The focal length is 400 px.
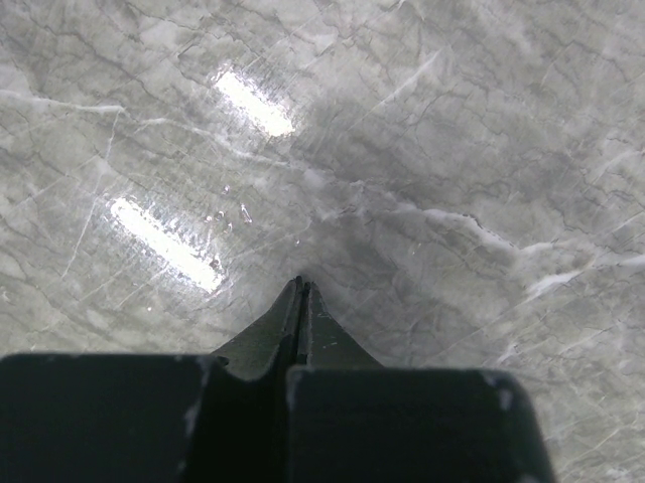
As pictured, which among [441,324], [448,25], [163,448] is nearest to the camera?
[163,448]

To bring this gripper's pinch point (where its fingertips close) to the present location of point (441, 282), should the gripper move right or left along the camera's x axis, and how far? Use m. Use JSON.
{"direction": "right", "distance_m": 0.053}

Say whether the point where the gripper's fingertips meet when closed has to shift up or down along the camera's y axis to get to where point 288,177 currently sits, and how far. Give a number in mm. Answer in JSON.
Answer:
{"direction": "up", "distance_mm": 42}

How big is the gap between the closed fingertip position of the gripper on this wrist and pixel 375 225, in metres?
0.04

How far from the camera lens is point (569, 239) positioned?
0.15 meters

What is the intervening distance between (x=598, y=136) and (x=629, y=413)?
11.9 centimetres

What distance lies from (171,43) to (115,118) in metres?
0.03

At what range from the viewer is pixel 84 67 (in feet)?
0.45

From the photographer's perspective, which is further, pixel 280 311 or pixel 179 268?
pixel 179 268

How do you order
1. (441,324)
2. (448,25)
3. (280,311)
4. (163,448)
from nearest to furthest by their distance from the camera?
(163,448) < (280,311) < (448,25) < (441,324)

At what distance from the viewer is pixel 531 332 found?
159 millimetres

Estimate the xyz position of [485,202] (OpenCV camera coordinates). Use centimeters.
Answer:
(6.2, -1.6, 14.7)

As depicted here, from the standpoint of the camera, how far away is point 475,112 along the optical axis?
140 mm

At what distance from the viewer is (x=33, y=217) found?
0.481 ft

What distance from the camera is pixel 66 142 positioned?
14.1 cm

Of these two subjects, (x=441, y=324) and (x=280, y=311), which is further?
(x=441, y=324)

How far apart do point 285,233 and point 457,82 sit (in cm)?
8.2

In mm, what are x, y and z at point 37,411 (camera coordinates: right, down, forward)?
(-22, 13, 31)

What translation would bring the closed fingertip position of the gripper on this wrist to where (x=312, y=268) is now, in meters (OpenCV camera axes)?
(0.003, -0.008, 0.003)

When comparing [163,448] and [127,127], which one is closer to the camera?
[163,448]

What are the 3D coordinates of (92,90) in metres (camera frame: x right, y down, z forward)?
(-0.080, -0.054, 0.137)

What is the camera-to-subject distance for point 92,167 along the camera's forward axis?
143 millimetres

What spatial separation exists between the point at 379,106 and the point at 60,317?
0.15 metres

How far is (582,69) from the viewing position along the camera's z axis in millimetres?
138

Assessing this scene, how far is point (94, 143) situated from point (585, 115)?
17.7 cm

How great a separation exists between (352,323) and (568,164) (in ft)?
0.33

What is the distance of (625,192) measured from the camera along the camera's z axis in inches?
5.79
